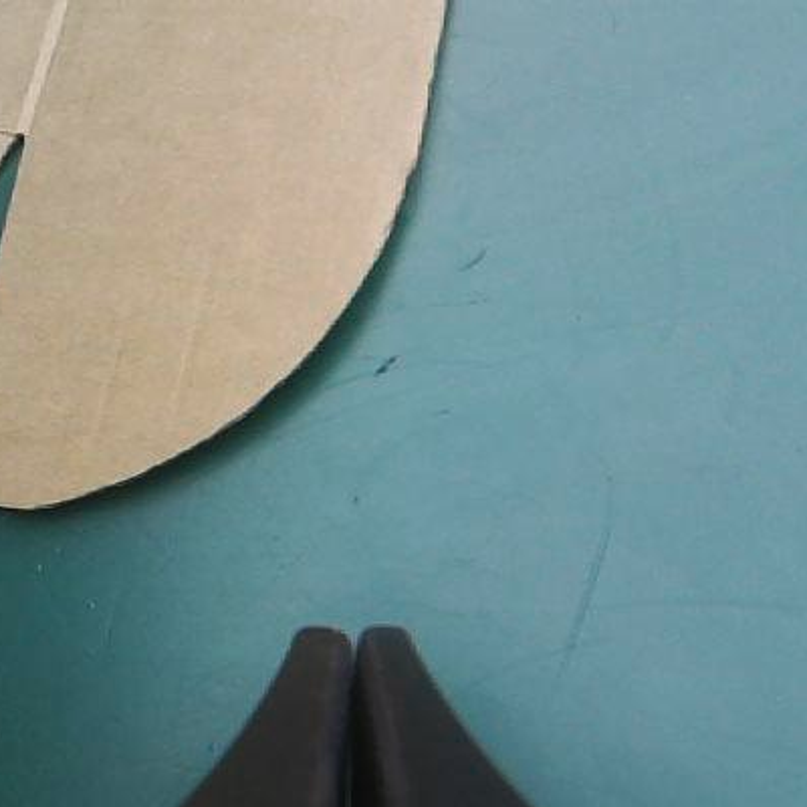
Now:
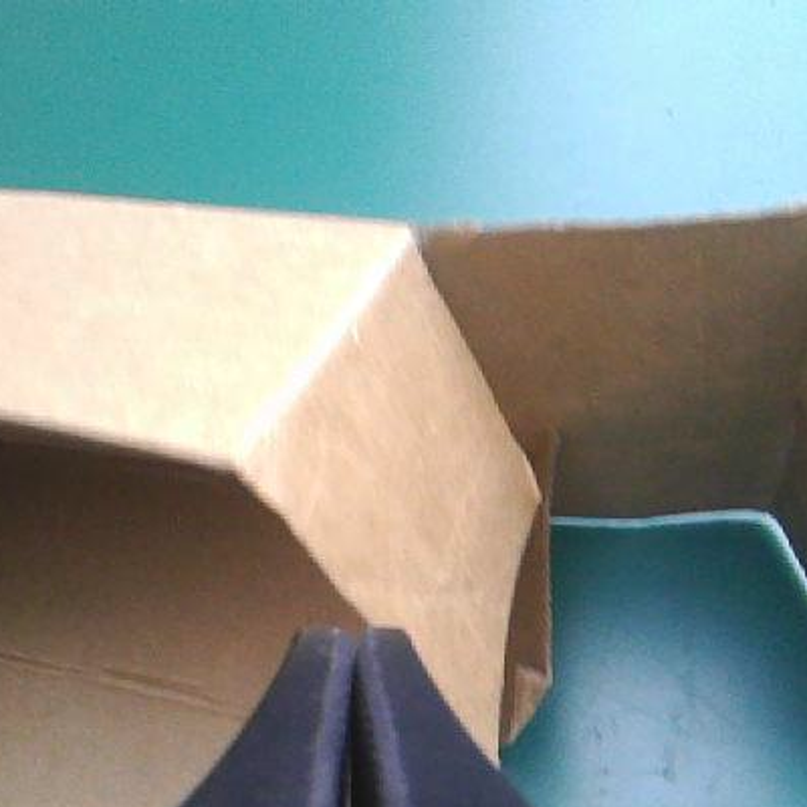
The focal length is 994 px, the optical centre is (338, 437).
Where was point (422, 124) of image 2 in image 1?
out of view
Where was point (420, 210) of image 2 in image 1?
out of view
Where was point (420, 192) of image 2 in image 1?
out of view
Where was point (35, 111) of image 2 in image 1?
out of view
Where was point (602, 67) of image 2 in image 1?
out of view
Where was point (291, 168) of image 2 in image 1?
out of view
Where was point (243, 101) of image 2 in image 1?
out of view
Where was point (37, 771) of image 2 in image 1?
out of view
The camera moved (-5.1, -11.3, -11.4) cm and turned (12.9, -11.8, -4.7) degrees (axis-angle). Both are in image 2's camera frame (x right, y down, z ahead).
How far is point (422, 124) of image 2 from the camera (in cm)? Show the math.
In image 1: out of view, so can't triangulate
Depth by eye ≈ 51.4 cm
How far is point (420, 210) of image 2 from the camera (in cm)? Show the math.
In image 1: out of view, so can't triangulate
Depth by eye ≈ 48.8 cm
